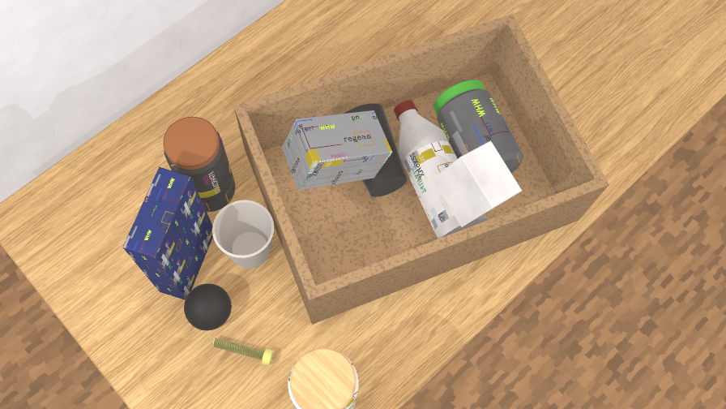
> How far does the camera sit from the surface at column 556, row 34 (cm)?
110.5
> From where this photo was taken, how far away is the bottle at column 425, row 164 (cm)?
94.5
> Distance of the ball at column 207, row 307 from the lens (cm)?
87.8
> Let me know the depth of the jar at column 201, row 160. [cm]
84.9
> Out of the surface at column 133, row 6 and the surface at column 467, row 321, which one is the farther away?
surface at column 133, row 6
> Checking: how far is the cup at column 244, row 233 from my camera right now (cm)?
96.8
> Distance from camera: which is greater, the surface at column 281, row 211 or the surface at column 520, row 168?
surface at column 520, row 168
> Quick one: depth of the surface at column 306, row 226 (cm)?
97.6
